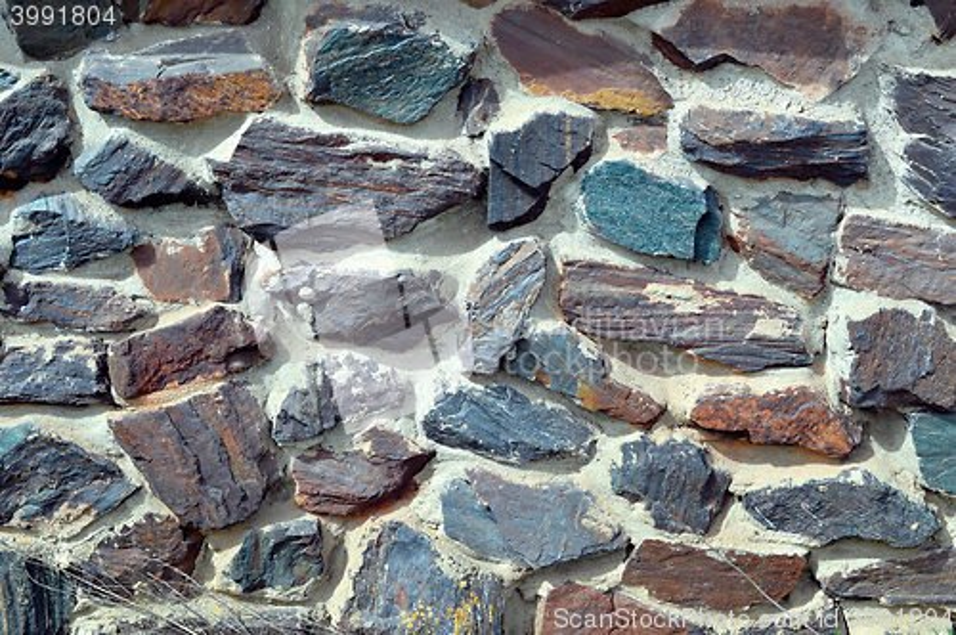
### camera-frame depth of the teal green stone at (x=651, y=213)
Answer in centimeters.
The teal green stone at (x=651, y=213) lies at roughly 117.9 cm from the camera.

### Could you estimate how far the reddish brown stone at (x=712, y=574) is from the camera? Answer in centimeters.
From the viewpoint of this photo, the reddish brown stone at (x=712, y=574) is 121.0 cm away.

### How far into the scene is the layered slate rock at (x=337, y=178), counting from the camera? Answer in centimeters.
From the lens, the layered slate rock at (x=337, y=178) is about 117.1 cm away.

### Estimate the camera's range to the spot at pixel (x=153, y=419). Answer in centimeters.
In camera coordinates, the spot at pixel (x=153, y=419) has a depth of 118.3 cm.

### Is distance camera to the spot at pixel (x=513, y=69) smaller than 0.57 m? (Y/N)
N

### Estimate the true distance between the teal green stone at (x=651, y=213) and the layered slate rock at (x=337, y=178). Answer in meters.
A string stretched from the teal green stone at (x=651, y=213) to the layered slate rock at (x=337, y=178) would measure 0.377 m.

